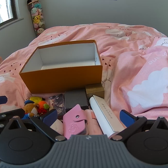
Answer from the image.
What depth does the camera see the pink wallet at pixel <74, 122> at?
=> approximately 0.234 meters
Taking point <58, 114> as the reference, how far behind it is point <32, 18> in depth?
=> approximately 1.283 meters
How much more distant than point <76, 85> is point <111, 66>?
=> approximately 0.067 meters
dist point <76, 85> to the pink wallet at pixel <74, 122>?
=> approximately 0.144 meters
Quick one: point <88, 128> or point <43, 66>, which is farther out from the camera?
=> point <43, 66>
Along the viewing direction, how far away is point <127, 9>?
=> approximately 1.421 meters
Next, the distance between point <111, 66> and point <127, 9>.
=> approximately 1.968 meters
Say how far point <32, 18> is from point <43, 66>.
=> approximately 1.983 meters
